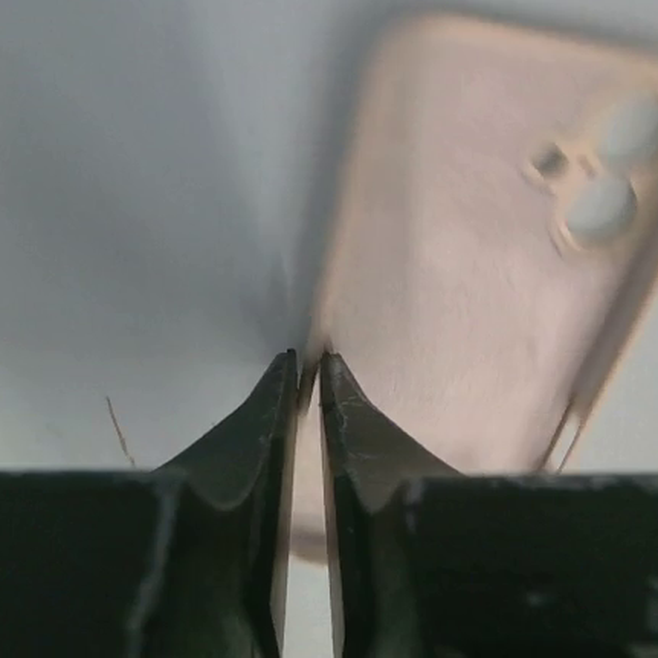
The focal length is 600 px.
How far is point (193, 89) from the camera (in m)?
0.122
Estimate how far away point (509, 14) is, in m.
0.117
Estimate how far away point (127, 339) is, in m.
0.150
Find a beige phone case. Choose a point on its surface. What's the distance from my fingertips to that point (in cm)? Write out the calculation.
Where the fingertips would meet: at (309, 367), depth ≈ 14.9 cm
Beige phone case: at (480, 322), depth ≈ 15.0 cm
Forward = object depth − fingertip depth = 15.0 − 14.9 = 0.1 cm
Right of the fingertips ≈ 4.3 cm
Down from the fingertips ≈ -1.1 cm
Distance = √(forward² + right² + down²) = √(0.1² + 4.3² + (-1.1)²) = 4.4 cm
